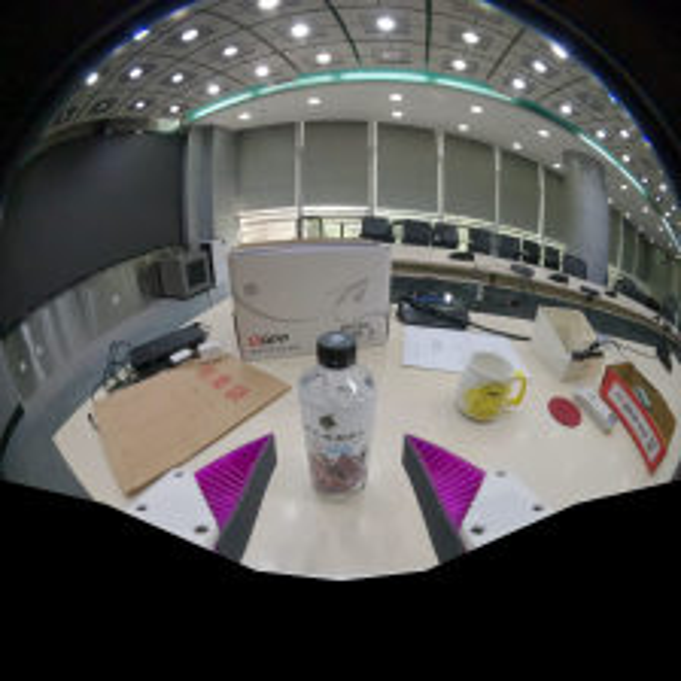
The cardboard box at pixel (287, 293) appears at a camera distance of 47.9 centimetres.
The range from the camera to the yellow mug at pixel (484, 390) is 34.2 centimetres.
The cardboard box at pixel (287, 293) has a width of 29.8 centimetres.
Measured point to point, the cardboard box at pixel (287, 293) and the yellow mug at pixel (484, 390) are 37.4 centimetres apart.
